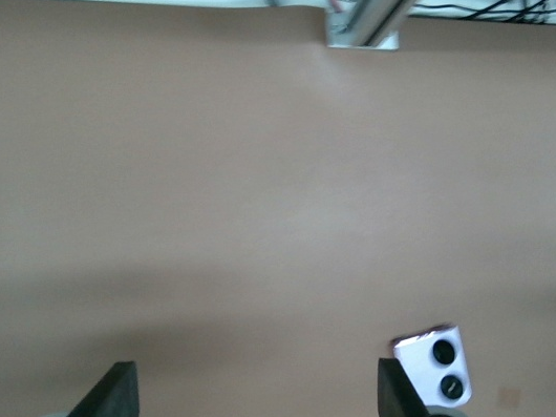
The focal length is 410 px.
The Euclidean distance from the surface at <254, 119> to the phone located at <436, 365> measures 33.7 cm.
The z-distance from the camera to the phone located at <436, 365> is 44.3 cm.
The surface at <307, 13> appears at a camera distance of 46.1 cm.
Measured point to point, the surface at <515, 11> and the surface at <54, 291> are 62.4 cm apart.
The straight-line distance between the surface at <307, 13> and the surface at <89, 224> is 32.9 cm.
